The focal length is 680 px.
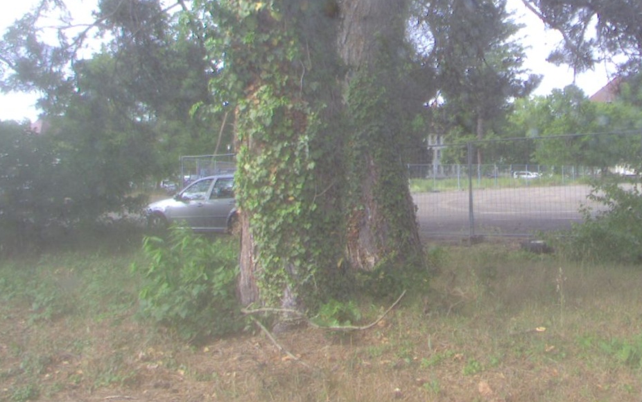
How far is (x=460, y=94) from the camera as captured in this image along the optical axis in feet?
49.6

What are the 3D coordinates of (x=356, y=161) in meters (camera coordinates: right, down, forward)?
(0.26, -0.28, 4.97)

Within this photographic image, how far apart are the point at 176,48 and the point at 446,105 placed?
605cm

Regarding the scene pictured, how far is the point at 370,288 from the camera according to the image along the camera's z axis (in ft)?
18.5

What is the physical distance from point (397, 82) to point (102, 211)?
285 inches

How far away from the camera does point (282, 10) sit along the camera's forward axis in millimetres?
4488

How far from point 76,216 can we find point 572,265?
28.1ft

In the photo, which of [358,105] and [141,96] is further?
[141,96]

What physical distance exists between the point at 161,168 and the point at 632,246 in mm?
9070

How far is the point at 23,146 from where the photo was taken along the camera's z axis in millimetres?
12525

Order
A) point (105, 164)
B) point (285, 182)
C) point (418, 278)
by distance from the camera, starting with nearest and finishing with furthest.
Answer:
point (285, 182) → point (418, 278) → point (105, 164)

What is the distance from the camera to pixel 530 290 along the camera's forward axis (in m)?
6.57

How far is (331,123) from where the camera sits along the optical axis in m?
5.06

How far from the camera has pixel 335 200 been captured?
4.99 metres

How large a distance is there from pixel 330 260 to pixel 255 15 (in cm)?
173

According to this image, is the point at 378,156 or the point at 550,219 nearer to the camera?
the point at 378,156

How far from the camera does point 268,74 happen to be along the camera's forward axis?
475cm

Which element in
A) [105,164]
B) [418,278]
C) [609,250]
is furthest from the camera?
[105,164]

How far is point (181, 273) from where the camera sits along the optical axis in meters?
5.25

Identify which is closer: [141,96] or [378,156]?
[378,156]

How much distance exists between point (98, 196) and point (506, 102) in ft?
28.2

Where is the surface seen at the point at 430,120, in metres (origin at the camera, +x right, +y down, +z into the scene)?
(2.42, -1.70, 14.74)

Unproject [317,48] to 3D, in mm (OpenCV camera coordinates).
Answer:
(-18, -1054, 4928)
